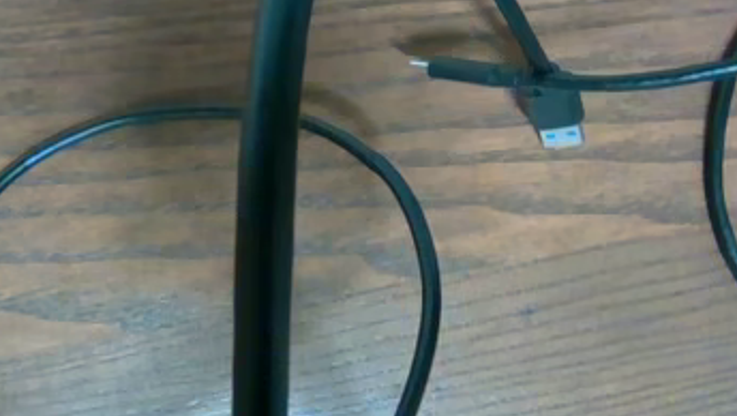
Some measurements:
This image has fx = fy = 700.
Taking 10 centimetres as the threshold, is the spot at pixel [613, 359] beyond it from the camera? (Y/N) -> Y
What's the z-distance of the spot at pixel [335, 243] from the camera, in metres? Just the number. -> 0.221
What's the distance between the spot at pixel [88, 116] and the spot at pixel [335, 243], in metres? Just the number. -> 0.087
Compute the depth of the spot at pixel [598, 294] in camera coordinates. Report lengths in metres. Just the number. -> 0.237
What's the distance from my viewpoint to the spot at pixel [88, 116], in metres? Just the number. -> 0.209
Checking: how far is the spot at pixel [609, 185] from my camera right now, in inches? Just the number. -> 9.5
